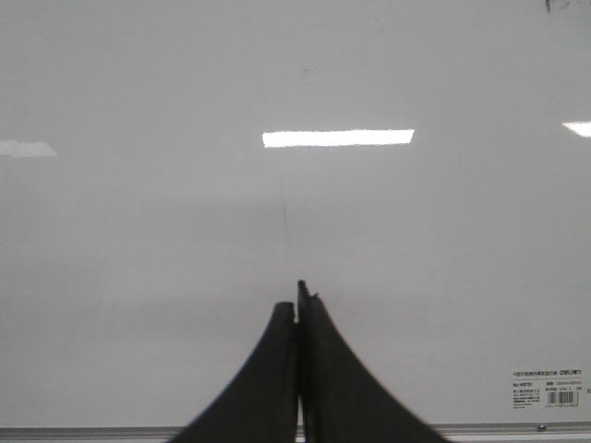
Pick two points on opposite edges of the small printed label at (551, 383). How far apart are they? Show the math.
Physical span ≈ 2.8 cm
Edge pixels: (551, 370), (551, 408)
Span in pixels = 408 − 370 = 38 px
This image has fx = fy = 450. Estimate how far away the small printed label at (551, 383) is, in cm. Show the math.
Depth = focal length × physical span ÷ span in pixels = 450 × 2.8 ÷ 38 = 33.2 cm
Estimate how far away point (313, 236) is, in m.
0.315
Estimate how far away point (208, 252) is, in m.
0.318
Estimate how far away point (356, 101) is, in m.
0.307
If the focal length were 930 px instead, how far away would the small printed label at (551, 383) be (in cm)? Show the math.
Depth = focal length × physical span ÷ span in pixels = 930 × 2.8 ÷ 38 = 68.5 cm
